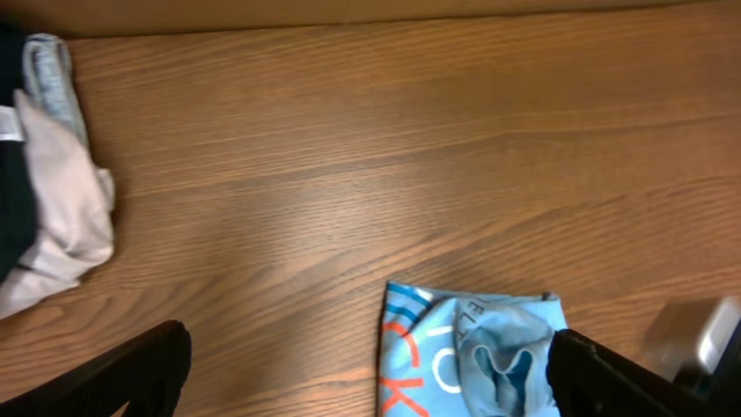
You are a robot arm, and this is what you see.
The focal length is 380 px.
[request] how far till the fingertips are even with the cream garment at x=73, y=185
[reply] 186 millimetres.
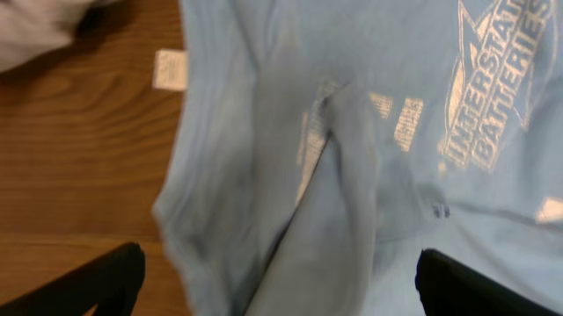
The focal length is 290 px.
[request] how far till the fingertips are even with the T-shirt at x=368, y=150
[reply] 106 millimetres.
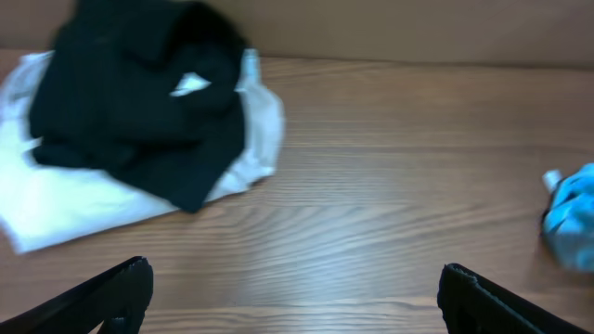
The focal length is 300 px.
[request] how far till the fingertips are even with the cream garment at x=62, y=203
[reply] 190 millimetres.
